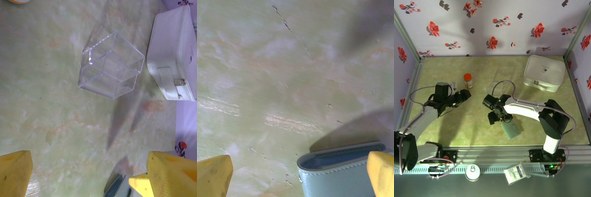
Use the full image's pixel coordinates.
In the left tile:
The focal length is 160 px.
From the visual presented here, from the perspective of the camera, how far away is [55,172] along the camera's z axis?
228 millimetres

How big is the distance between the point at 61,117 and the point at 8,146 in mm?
81

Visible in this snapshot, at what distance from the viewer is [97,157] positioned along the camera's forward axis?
302 mm

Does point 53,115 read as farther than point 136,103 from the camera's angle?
No

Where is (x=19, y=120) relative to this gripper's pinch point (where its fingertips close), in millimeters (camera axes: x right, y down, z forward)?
(-90, -3, 92)

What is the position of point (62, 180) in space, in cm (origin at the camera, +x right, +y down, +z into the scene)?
(-5.4, 12.2, 23.7)

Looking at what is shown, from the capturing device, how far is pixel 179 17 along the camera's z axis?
18.67 inches

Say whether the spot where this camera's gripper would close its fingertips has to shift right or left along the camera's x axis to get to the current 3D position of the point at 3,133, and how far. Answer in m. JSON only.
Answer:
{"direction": "left", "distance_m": 0.101}

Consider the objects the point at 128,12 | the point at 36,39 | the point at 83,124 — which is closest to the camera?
the point at 36,39

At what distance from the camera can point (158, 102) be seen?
558 millimetres

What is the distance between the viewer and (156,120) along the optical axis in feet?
1.785

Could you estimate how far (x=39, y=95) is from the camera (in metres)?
0.208

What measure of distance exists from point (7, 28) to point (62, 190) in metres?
0.232

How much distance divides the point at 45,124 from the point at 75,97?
0.067 meters

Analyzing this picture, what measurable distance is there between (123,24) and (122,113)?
0.205 meters

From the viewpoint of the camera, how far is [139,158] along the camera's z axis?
44.3 centimetres

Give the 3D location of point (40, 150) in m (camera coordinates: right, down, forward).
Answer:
(-0.077, 0.069, 0.209)

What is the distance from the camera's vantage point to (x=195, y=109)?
29.17 inches

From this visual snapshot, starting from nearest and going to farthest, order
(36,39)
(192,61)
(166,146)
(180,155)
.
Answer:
1. (36,39)
2. (192,61)
3. (166,146)
4. (180,155)

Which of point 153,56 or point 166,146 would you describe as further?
point 166,146

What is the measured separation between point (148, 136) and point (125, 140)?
0.136 m

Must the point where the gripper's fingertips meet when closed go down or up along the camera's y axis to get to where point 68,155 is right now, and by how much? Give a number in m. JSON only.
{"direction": "down", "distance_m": 0.059}

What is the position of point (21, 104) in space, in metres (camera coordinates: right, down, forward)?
(-0.093, 0.007, 0.190)

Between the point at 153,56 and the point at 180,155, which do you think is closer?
the point at 153,56

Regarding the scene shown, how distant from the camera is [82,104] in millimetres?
271

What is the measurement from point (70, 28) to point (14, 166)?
0.229 metres

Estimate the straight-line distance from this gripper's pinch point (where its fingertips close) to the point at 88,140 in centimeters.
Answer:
19.4
